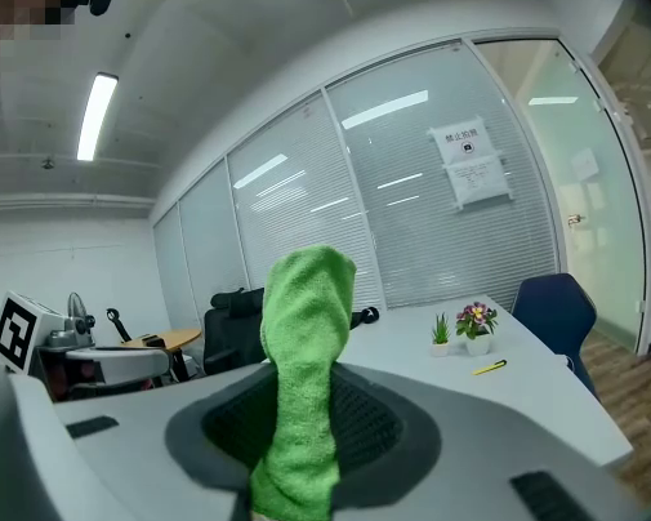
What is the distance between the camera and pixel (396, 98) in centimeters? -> 101.5 centimeters.
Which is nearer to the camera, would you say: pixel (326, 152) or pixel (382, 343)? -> Pixel (382, 343).
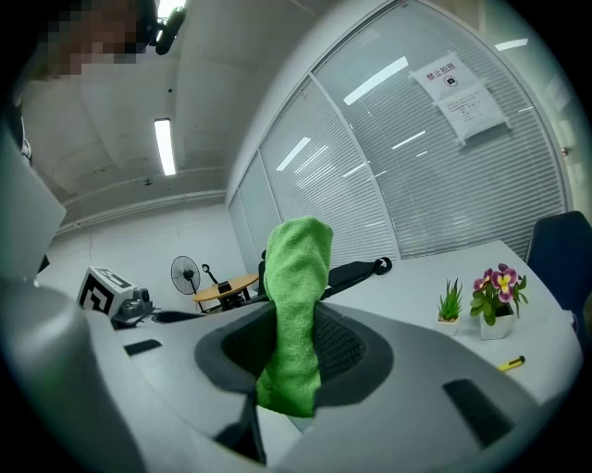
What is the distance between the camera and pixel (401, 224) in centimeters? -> 69.8 centimeters.
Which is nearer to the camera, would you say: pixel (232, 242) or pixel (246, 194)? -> Pixel (246, 194).
